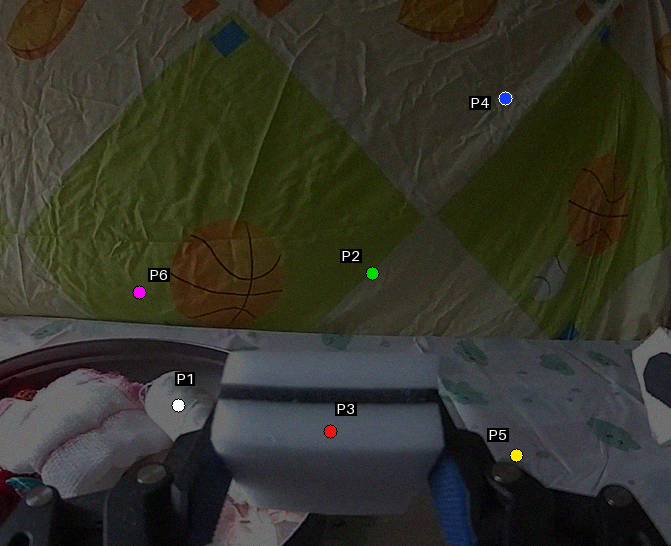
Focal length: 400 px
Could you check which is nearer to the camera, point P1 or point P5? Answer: point P1
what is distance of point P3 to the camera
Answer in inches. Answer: 3.2
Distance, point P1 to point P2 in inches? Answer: 13.9
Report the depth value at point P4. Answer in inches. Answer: 17.8
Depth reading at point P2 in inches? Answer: 19.8
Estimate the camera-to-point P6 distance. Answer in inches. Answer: 18.4
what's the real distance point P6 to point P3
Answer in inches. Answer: 18.1
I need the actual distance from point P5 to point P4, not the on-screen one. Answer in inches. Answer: 16.8
